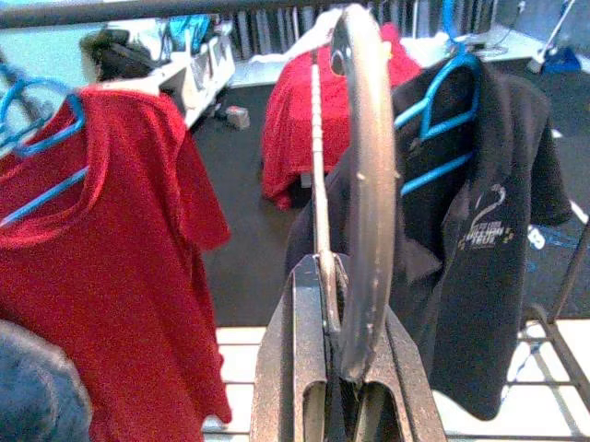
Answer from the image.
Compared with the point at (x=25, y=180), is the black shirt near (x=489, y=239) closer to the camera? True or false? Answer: False
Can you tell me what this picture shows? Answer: Clothes hang on blue hangers from a rail above a white slatted rack, with a gripper in the foreground and a cluttered room behind.
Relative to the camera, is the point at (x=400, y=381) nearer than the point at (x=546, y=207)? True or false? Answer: True
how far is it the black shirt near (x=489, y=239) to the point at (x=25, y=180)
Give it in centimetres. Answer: 52.8 centimetres
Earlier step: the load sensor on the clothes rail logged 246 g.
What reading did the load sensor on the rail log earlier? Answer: The load sensor logged 246 g.
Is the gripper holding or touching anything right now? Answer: It seems to be at a light-coloured, curved hanger-like object, seen edge-on right in front of the camera.
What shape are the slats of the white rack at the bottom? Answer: Long, straight and narrow
